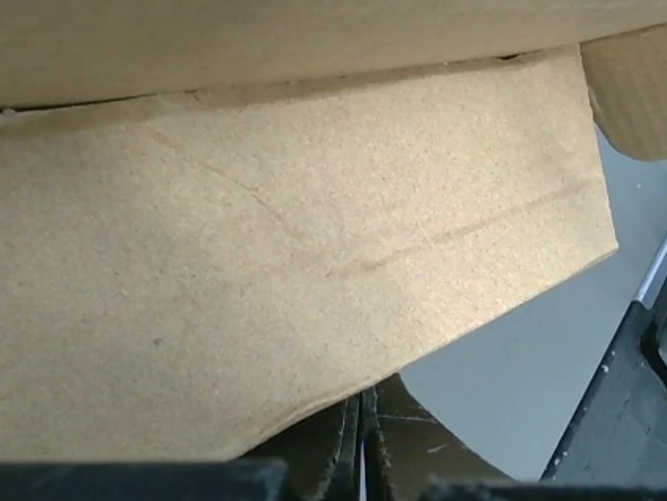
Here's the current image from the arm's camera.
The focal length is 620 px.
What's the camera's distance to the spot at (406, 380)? 21.1 centimetres
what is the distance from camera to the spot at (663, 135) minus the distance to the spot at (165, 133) 4.9 centimetres
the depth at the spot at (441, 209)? 10.5 centimetres
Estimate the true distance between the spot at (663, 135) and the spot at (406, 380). 11.5 centimetres
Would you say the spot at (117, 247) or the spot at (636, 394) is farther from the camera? the spot at (636, 394)
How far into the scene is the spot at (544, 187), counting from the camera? 12.0 centimetres
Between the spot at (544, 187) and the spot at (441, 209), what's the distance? 2.9 centimetres
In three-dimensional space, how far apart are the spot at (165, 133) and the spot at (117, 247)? 1.6 centimetres
